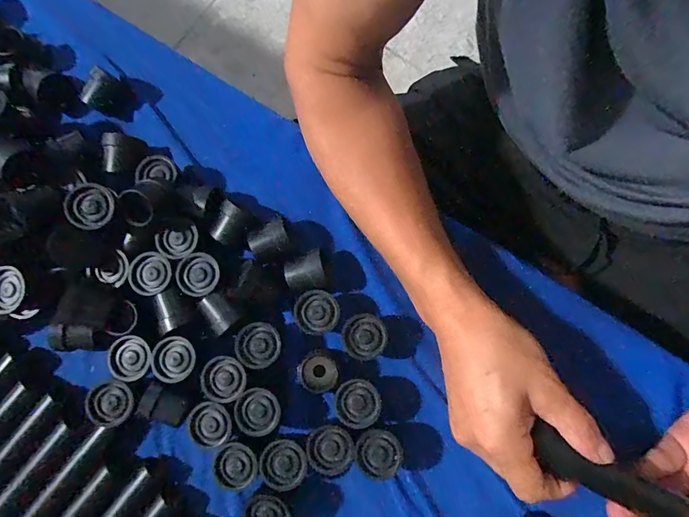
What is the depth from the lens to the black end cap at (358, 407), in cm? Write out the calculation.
Opposite edges: (358, 378), (358, 429)
Actual size across the view ≈ 4.1 cm
Size in the image = 429 - 378 = 51 px
Focal length ≈ 410 px
Distance = focal length * actual size / size in the image = 410 * 4.1 / 51 = 33.0 cm
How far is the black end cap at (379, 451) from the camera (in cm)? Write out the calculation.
Opposite edges: (379, 428), (379, 479)
Actual size across the view ≈ 4.0 cm
Size in the image = 479 - 428 = 51 px
Distance = focal length * actual size / size in the image = 410 * 4.0 / 51 = 32.2 cm
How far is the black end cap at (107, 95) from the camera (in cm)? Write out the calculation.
Opposite edges: (85, 82), (135, 107)
Actual size across the view ≈ 5.1 cm
Size in the image = sqrt((135 - 85)^2 + (107 - 82)^2) = 56 px
Distance = focal length * actual size / size in the image = 410 * 5.1 / 56 = 37.3 cm
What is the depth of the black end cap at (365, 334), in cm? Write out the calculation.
Opposite edges: (365, 313), (365, 361)
Actual size across the view ≈ 3.9 cm
Size in the image = 361 - 313 = 48 px
Distance = focal length * actual size / size in the image = 410 * 3.9 / 48 = 33.3 cm
